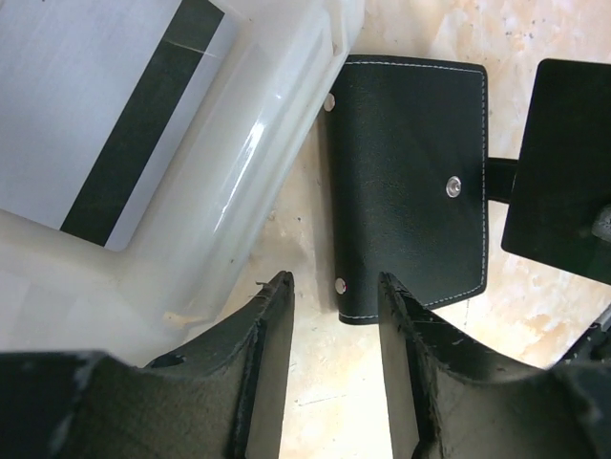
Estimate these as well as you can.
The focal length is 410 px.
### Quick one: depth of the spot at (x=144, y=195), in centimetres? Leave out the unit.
13.7

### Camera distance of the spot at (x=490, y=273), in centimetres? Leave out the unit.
22.9

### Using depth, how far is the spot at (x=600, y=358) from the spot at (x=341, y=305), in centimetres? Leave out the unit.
25.6

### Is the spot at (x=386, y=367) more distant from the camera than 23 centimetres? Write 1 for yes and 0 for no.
0

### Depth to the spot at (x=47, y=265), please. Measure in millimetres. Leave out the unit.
128

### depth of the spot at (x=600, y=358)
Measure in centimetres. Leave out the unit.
29.7

